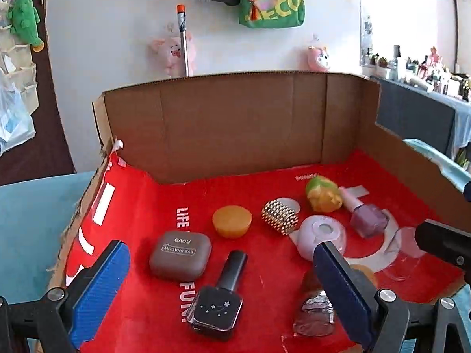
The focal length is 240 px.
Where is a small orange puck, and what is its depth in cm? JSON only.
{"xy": [232, 221], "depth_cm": 22.6}
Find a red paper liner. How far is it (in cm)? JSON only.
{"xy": [143, 339], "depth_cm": 14.0}
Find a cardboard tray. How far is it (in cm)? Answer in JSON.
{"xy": [242, 130], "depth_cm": 29.9}
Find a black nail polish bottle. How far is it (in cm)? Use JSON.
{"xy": [218, 303], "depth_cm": 15.1}
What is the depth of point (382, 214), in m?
0.213
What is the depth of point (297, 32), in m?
1.056
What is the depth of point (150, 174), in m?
0.309
